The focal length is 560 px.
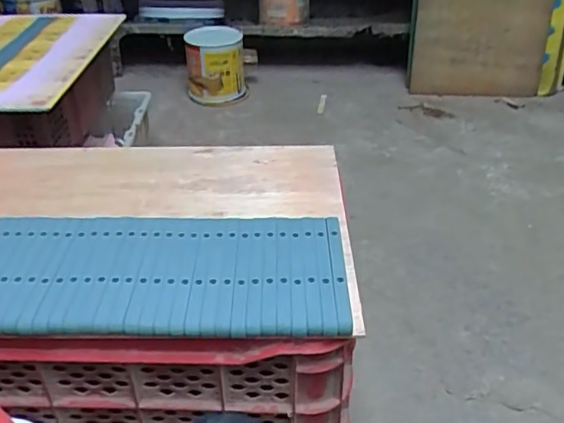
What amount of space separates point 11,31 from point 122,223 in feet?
2.832

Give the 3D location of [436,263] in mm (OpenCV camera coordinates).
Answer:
(309, 104, 1130)

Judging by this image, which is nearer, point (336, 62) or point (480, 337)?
point (480, 337)

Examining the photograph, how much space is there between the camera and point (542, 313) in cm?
103.4

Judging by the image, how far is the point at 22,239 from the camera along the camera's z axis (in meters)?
0.664

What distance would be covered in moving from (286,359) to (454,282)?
0.593 meters

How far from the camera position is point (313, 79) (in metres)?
1.937

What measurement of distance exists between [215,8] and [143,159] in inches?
41.27

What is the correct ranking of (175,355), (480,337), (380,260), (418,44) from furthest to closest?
(418,44)
(380,260)
(480,337)
(175,355)

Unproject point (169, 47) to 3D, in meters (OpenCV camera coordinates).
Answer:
(-0.368, -0.536, 1.834)

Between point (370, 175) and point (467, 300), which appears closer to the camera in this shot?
point (467, 300)

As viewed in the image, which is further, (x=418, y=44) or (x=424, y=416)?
(x=418, y=44)

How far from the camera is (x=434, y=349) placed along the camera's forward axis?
3.151 feet

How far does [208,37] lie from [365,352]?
3.620 feet

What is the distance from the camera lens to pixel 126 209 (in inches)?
30.42

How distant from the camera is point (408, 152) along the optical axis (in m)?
1.525

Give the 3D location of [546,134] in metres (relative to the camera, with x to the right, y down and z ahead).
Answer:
(0.764, -0.222, 1.632)

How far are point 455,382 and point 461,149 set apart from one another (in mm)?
789

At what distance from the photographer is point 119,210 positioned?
77.5 centimetres

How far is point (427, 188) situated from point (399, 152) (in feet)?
0.587

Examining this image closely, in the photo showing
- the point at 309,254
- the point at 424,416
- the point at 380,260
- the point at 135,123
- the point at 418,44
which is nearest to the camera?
the point at 309,254

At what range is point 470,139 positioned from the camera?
5.117 feet

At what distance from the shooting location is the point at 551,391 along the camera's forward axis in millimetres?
896
